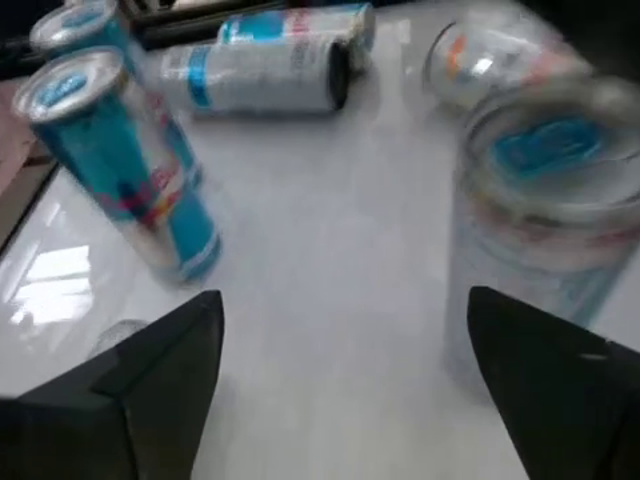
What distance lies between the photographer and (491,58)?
27.5cm

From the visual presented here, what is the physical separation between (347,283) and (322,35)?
19.9cm

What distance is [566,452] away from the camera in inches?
2.91

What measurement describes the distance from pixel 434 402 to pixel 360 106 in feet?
0.799

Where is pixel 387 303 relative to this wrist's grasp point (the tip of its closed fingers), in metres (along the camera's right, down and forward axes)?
(0.031, 0.017, 0.133)

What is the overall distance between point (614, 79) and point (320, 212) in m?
0.197

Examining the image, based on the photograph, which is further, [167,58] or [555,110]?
[167,58]

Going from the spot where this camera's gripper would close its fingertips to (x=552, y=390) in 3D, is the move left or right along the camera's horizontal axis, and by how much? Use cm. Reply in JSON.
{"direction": "right", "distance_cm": 3.4}

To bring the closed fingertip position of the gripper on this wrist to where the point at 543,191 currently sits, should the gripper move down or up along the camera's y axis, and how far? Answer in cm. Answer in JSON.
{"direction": "up", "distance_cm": 2.9}

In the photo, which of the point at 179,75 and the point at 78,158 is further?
the point at 179,75

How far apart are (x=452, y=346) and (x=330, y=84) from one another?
21.0 cm

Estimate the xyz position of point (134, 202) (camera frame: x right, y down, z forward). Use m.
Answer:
(-0.097, -0.020, 0.221)

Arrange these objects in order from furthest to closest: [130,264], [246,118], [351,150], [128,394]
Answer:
[246,118] → [351,150] → [130,264] → [128,394]

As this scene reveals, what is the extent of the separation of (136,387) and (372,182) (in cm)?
25.7

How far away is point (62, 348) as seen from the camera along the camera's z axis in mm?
268

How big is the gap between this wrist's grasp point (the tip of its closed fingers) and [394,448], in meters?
0.119

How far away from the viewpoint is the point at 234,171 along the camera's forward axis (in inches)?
13.41

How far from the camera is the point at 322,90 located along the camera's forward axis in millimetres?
325

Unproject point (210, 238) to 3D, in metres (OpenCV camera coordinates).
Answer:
(-0.070, -0.001, 0.273)

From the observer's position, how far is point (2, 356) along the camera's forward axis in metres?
0.274

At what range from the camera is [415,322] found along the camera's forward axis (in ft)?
0.761

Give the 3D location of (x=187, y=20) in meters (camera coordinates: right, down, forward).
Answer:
(-0.159, -0.262, 0.506)

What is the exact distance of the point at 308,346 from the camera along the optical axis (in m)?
0.236

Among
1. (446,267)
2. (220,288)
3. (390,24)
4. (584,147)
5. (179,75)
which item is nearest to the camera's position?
(584,147)

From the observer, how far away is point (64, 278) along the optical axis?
0.307m

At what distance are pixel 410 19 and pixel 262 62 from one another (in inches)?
7.34

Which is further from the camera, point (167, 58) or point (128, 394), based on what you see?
point (167, 58)
